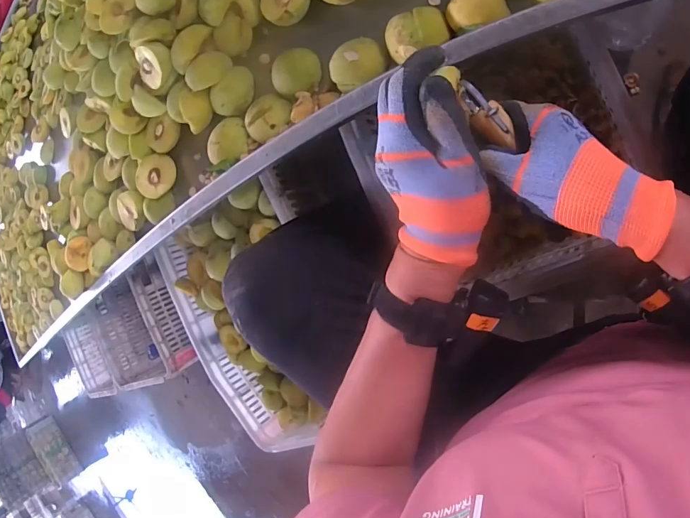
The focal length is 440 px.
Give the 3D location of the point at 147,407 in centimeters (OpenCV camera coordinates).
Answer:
(-94.0, 64.1, 177.7)

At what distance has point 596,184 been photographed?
0.220 meters

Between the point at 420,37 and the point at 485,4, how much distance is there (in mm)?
65

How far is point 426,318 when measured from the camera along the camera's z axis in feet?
1.019

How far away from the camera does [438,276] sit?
1.011ft

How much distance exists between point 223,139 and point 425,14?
0.272 metres

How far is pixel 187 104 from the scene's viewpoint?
49.6 cm

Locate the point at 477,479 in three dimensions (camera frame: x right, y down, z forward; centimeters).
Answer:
(7.0, 12.4, 21.4)

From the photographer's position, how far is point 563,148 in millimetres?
234

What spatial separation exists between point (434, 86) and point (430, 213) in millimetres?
87

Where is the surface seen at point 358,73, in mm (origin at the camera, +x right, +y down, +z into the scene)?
(6, -176, 390)

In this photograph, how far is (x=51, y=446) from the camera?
2932mm

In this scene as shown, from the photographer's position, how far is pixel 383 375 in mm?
332

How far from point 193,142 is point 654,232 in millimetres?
562

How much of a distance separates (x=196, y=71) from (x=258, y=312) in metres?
0.301

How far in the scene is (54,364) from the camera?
2584mm

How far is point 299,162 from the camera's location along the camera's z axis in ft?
2.313

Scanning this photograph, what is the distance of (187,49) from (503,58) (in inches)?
19.40
